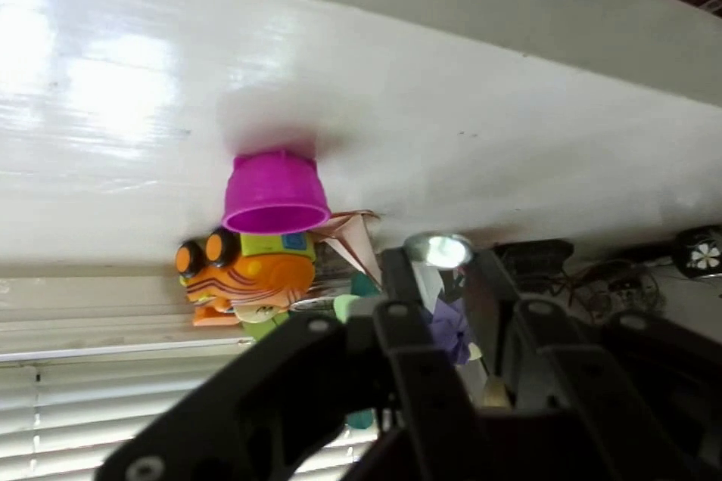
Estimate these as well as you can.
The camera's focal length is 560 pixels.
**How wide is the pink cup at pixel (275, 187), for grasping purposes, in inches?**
2.0 in

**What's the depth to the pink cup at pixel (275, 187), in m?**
0.280 m

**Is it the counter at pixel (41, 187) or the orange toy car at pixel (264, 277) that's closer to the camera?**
the counter

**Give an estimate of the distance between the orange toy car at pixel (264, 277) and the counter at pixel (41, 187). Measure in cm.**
16.7 cm

